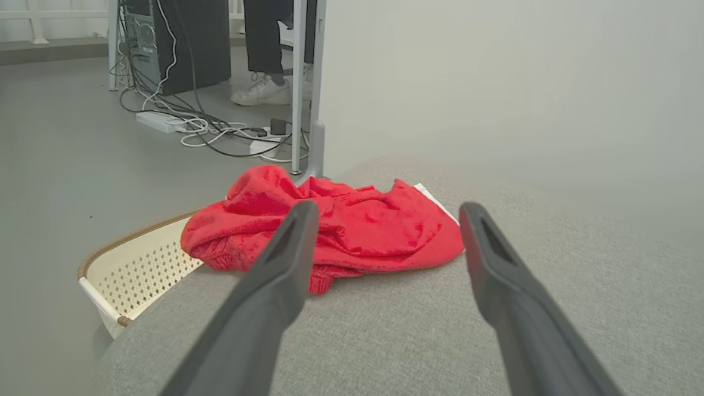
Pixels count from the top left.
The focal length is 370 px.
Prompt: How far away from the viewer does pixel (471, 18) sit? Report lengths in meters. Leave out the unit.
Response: 0.745

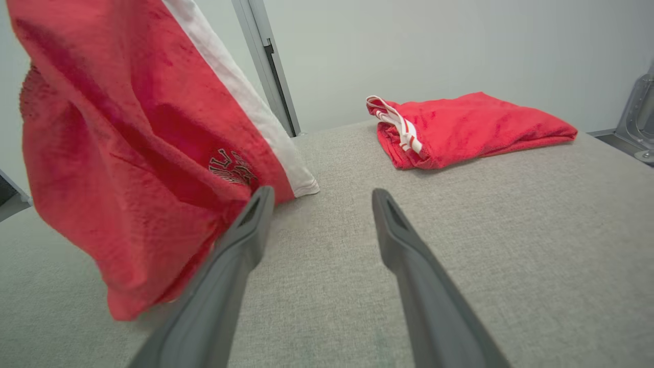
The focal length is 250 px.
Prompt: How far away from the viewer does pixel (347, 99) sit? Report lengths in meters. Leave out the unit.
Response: 0.682

